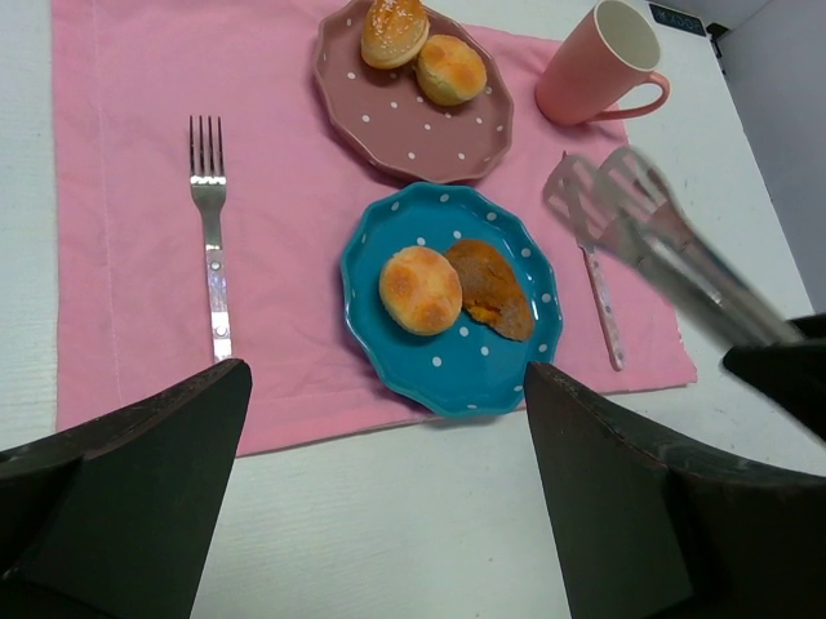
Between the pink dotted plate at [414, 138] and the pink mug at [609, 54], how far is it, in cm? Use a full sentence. Measured point to point, the pink mug at [609, 54] and the pink dotted plate at [414, 138] are 19.0 cm apart.
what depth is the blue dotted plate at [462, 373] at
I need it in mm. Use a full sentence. From the lens, the blue dotted plate at [462, 373] is about 399 mm away.
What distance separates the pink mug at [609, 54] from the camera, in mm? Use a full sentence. Along the camera's viewing axis, the pink mug at [609, 54] is 448 mm out.
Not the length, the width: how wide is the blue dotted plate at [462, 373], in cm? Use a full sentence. Measured across, the blue dotted plate at [462, 373] comes to 19.2 cm.
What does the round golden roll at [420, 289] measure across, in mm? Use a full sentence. The estimated width of the round golden roll at [420, 289] is 66 mm.
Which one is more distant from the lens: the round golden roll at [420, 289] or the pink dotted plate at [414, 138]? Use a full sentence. Looking at the round golden roll at [420, 289] and the pink dotted plate at [414, 138], the one further back is the pink dotted plate.
